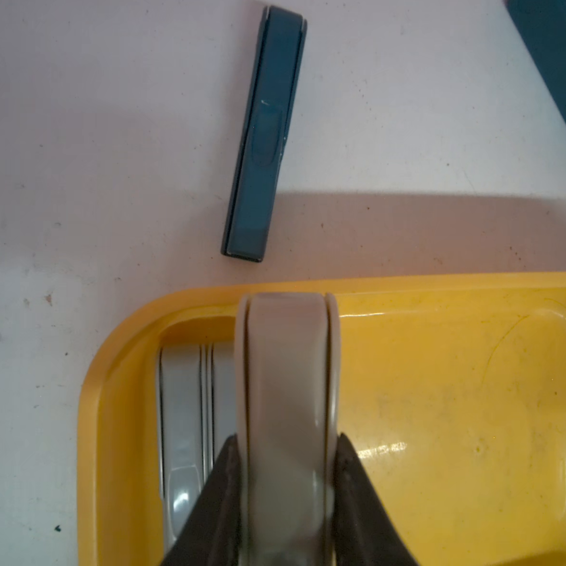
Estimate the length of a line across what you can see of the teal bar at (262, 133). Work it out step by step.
Physical size: about 2.5 cm
Edge pixels: (243, 130), (287, 138)
Size in pixels = sqrt((287 - 243)^2 + (138 - 130)^2) = 45 px
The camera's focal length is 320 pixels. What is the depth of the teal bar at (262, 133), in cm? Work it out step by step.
Depth = focal length * physical size / size in pixels = 320 * 2.5 / 45 = 17.8 cm
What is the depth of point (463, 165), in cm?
23.6
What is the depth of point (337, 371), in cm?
8.2
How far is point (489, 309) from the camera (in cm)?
24.1
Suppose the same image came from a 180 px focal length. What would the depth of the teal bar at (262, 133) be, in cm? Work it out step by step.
Depth = focal length * physical size / size in pixels = 180 * 2.5 / 45 = 10.0 cm
